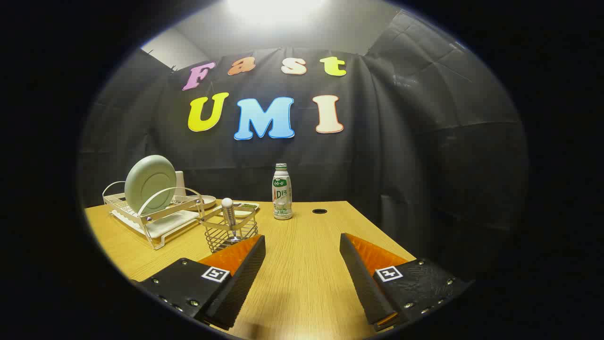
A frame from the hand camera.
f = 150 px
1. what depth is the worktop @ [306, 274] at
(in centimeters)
Around 19.3cm
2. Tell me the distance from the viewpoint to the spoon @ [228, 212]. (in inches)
Around 8.1in
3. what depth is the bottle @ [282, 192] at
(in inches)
Around 18.3in
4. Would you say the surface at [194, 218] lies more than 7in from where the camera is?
Yes
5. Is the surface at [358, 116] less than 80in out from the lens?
Yes
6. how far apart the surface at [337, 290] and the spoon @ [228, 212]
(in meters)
Around 0.202m
